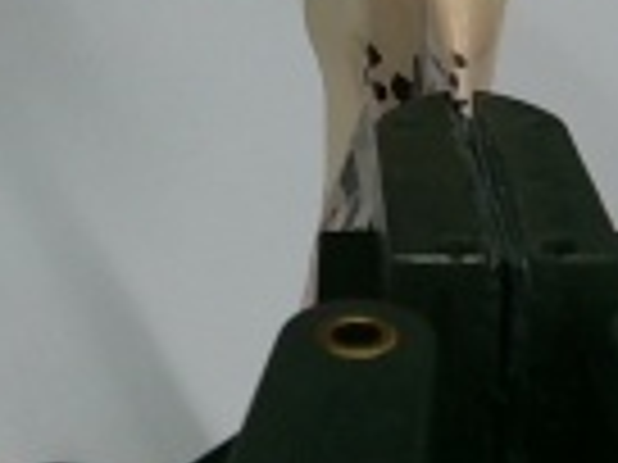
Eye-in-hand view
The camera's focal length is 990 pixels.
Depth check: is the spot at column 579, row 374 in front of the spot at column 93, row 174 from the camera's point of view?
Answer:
Yes
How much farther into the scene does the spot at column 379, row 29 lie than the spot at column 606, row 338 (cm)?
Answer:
6.1 cm
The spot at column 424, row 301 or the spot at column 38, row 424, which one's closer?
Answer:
The spot at column 424, row 301
